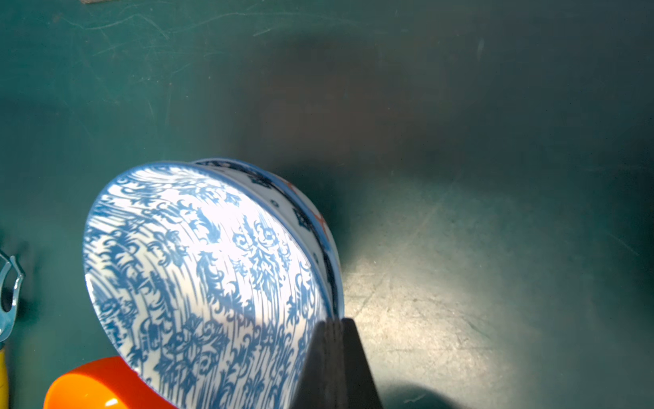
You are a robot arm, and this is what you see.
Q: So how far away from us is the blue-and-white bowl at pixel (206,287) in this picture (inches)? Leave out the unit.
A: 6.0
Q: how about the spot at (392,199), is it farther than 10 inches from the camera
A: no
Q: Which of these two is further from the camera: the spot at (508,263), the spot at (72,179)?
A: spot at (72,179)
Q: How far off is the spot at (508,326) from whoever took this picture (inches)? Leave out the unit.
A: 5.9
